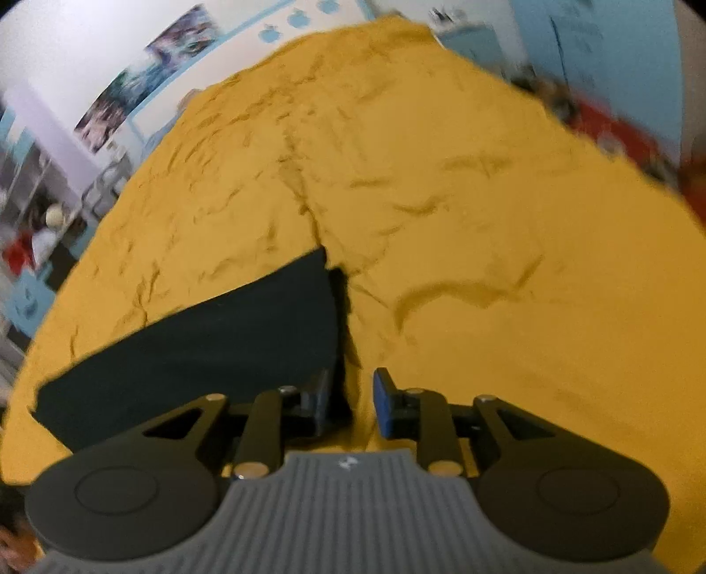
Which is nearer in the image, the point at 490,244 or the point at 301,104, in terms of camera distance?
the point at 490,244

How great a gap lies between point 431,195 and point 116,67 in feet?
7.217

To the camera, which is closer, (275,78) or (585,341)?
(585,341)

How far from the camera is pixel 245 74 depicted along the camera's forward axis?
1.157m

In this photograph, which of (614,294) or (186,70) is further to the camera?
(186,70)

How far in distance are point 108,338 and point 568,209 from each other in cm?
67.5

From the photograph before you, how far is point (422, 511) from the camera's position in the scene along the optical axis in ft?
0.155

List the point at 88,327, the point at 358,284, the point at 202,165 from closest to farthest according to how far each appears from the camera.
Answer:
the point at 358,284 < the point at 88,327 < the point at 202,165

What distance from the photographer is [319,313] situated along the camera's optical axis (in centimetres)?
24.8

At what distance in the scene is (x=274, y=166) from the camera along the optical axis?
1.762 feet

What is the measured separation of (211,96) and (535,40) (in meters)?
1.656

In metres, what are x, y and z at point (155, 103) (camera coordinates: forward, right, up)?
(1.473, -1.168, 1.145)

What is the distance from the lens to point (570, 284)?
0.165 m

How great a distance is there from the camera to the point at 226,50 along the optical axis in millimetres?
1306

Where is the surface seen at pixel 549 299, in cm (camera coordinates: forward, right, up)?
(16.7, 11.6, -0.2)

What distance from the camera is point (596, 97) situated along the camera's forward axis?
95.0 centimetres

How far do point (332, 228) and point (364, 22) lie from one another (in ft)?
5.138

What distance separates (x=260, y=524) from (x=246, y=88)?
142.7 centimetres

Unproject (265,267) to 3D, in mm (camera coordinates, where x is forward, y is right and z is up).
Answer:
(345, -90, 29)

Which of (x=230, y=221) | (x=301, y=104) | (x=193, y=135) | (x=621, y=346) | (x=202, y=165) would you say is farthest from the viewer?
(x=193, y=135)

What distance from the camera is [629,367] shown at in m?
0.119

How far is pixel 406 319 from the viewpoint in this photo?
21.7cm

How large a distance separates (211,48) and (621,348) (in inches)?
79.53
